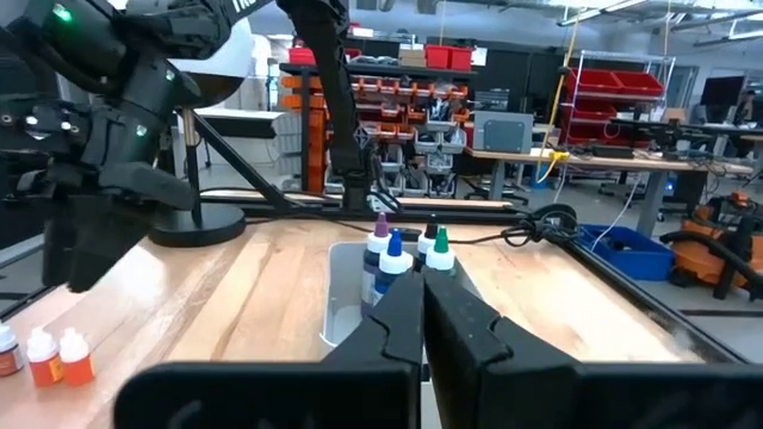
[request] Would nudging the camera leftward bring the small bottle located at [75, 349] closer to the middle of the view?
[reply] Yes.
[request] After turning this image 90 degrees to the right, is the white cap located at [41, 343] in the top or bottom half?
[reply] Top.
